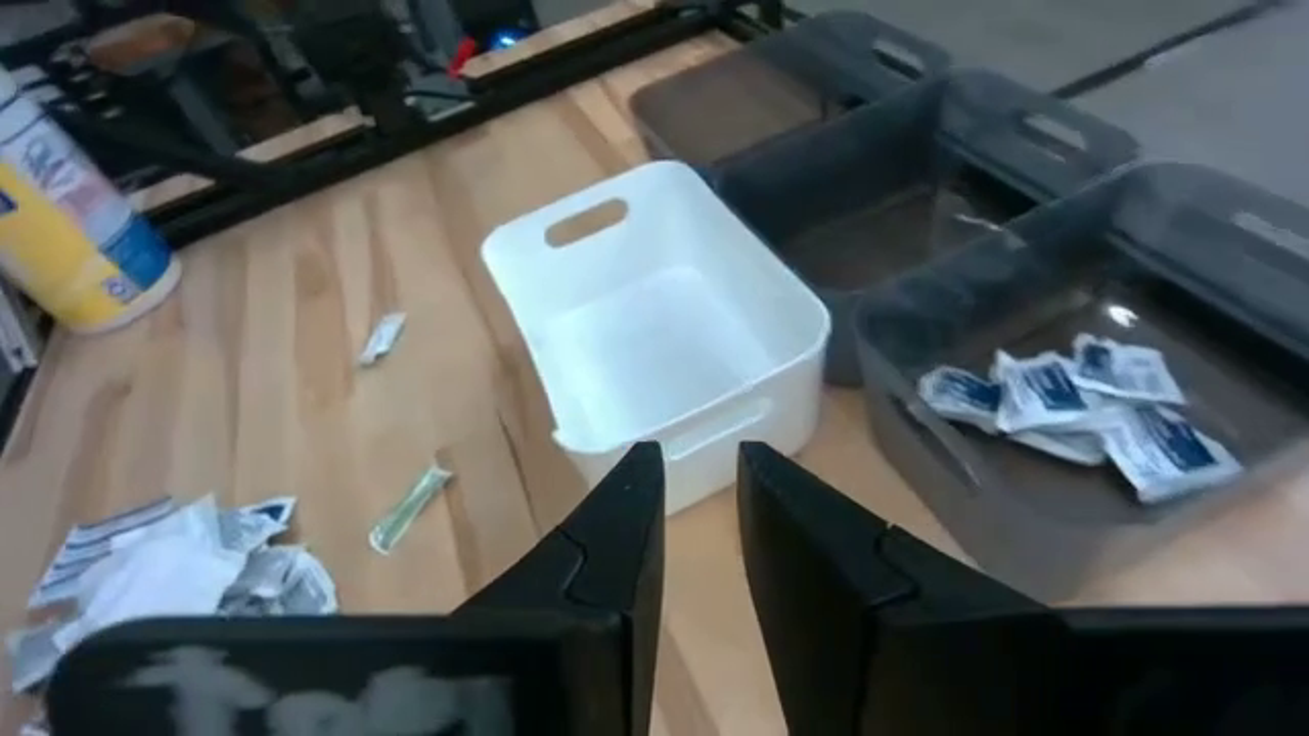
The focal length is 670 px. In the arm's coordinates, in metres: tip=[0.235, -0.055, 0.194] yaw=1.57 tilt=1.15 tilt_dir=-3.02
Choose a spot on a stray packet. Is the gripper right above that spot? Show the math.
Stray packet: pixel (381, 338)
Spot straight below the gripper: below the image
Error right in the image ≈ -0.265 m
Error up in the image ≈ 0.291 m
Image right, in the arm's axes = (cos(yaw), sin(yaw)) = (cos(1.57), sin(1.57)) = (0.001, 1.000)
Image up, in the arm's axes = (-sin(yaw), cos(yaw)) = (-1.000, 0.001)
Move = error right * image right + error up * image up = -0.265 * (0.001, 1.000) + 0.291 * (-1.000, 0.001) = (-0.291, -0.265) m
New position = tip + move = (0.235, -0.055) + (-0.291, -0.265) = (-0.056, -0.320) m
Distance to move = sqrt((-0.291)^2 + (-0.265)^2) = 0.394 m
Lined up (within 0.02 m)? 0.394 >= 0.02, so no
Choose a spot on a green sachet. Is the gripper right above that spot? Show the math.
Green sachet: pixel (410, 508)
Spot straight below the gripper: below the image
Error right in the image ≈ -0.206 m
Error up in the image ≈ 0.144 m
Image right, in the arm's axes = (cos(yaw), sin(yaw)) = (cos(1.57), sin(1.57)) = (0.001, 1.000)
Image up, in the arm's axes = (-sin(yaw), cos(yaw)) = (-1.000, 0.001)
Move = error right * image right + error up * image up = -0.206 * (0.001, 1.000) + 0.144 * (-1.000, 0.001) = (-0.144, -0.206) m
New position = tip + move = (0.235, -0.055) + (-0.144, -0.206) = (0.091, -0.261) m
Distance to move = sqrt((-0.144)^2 + (-0.206)^2) = 0.251 m
Lined up (within 0.02 m)? 0.251 >= 0.02, so no
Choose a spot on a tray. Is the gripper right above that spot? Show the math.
Tray: pixel (667, 326)
Spot straight below the gripper: below the image
Error right in the image ≈ -0.052 m
Error up in the image ≈ 0.258 m
Image right, in the arm's axes = (cos(yaw), sin(yaw)) = (cos(1.57), sin(1.57)) = (0.001, 1.000)
Image up, in the arm's axes = (-sin(yaw), cos(yaw)) = (-1.000, 0.001)
Move = error right * image right + error up * image up = -0.052 * (0.001, 1.000) + 0.258 * (-1.000, 0.001) = (-0.258, -0.052) m
New position = tip + move = (0.235, -0.055) + (-0.258, -0.052) = (-0.023, -0.107) m
Distance to move = sqrt((-0.258)^2 + (-0.052)^2) = 0.263 m
Lined up (within 0.02 m)? 0.263 >= 0.02, so no
